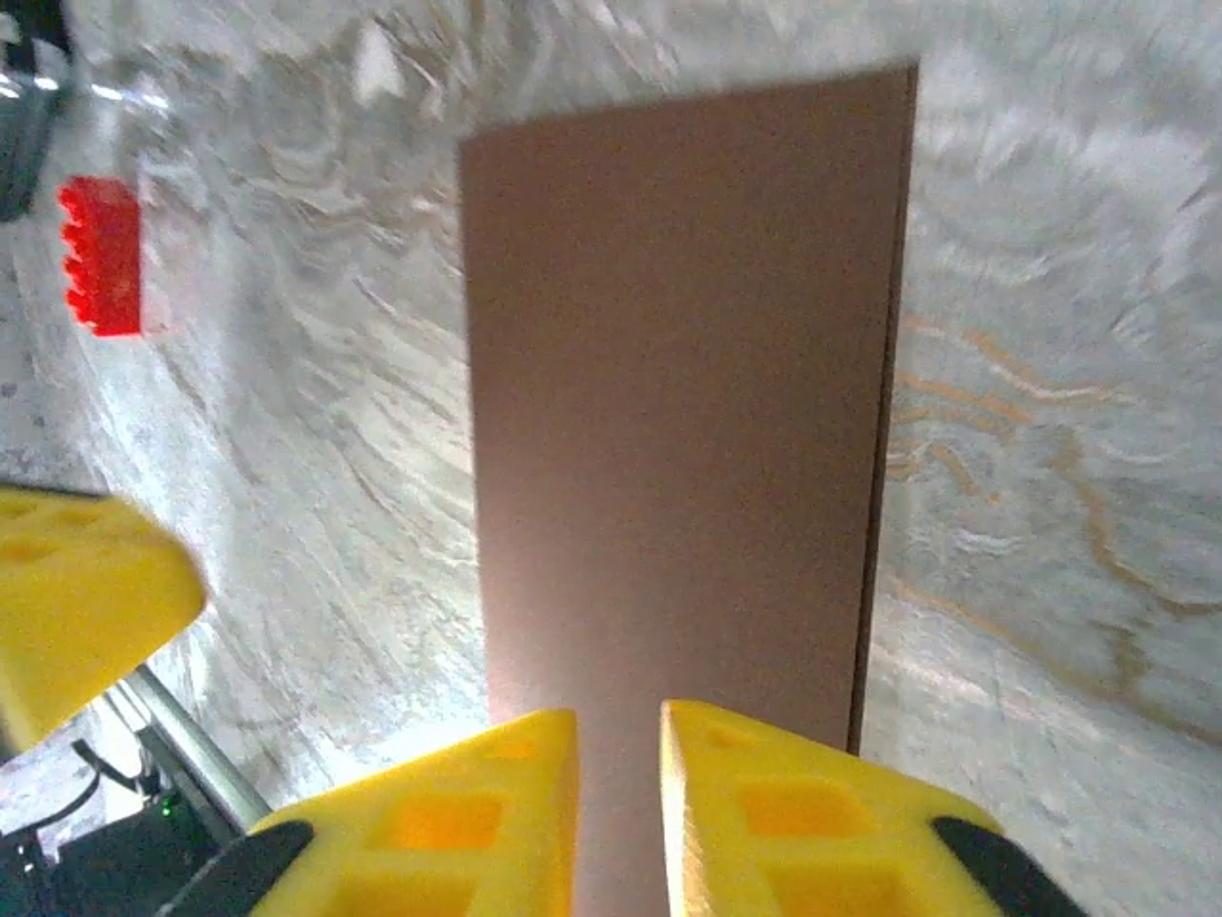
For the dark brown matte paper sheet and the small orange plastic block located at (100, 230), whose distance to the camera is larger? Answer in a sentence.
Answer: The farther one is the small orange plastic block.
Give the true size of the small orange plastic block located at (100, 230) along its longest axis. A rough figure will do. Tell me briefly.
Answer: Estimated 7 cm.
